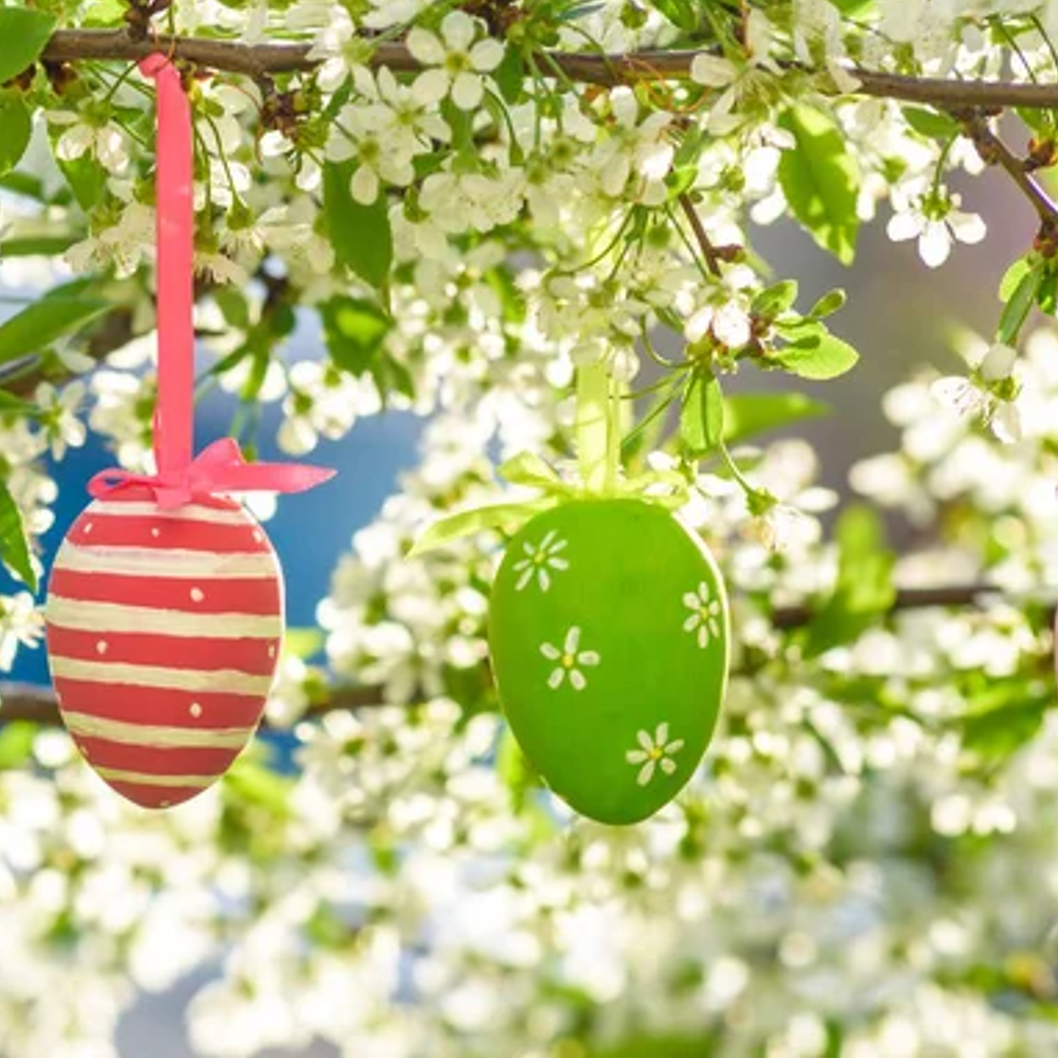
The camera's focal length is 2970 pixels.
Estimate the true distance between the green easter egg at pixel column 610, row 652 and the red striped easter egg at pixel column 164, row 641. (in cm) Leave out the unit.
8.2

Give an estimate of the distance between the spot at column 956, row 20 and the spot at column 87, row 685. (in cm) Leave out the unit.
19.9

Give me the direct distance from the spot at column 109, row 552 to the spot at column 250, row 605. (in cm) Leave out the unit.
2.7

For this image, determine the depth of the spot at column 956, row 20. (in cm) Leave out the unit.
52.7

